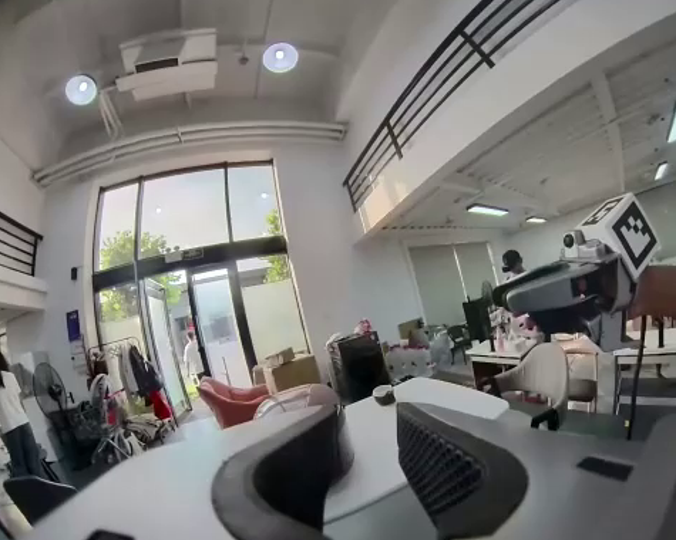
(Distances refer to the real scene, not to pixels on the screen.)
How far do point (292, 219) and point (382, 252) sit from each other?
1.83m

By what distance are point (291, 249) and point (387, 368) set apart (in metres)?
2.54

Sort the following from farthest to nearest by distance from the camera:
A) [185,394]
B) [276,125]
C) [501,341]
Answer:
[276,125], [185,394], [501,341]

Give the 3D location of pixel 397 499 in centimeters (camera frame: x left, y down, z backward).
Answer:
(-12.9, 55.3, -33.1)

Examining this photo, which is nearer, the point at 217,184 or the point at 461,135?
the point at 461,135

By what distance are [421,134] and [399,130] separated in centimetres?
54.4

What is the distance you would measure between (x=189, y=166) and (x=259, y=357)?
3.87 m

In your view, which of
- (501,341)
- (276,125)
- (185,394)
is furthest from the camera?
(276,125)

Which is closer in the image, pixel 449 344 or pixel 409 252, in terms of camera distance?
pixel 449 344

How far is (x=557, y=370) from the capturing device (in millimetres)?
638

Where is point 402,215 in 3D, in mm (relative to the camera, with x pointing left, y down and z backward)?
(-1140, -1018, -3779)

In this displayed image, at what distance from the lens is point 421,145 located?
2.19 m

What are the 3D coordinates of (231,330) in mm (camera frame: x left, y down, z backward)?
(1764, 945, -3289)

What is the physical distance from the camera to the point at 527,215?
4.33m

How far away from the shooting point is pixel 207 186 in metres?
3.80

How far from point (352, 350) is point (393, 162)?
270.3 centimetres

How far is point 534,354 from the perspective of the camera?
31.89 inches

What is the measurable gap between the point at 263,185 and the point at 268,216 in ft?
2.34

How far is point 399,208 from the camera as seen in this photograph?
2.88 meters

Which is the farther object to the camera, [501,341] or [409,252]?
[409,252]

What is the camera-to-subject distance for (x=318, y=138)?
437.4 cm

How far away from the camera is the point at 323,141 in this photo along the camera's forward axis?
443.5cm

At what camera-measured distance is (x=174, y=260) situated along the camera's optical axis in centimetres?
321.2
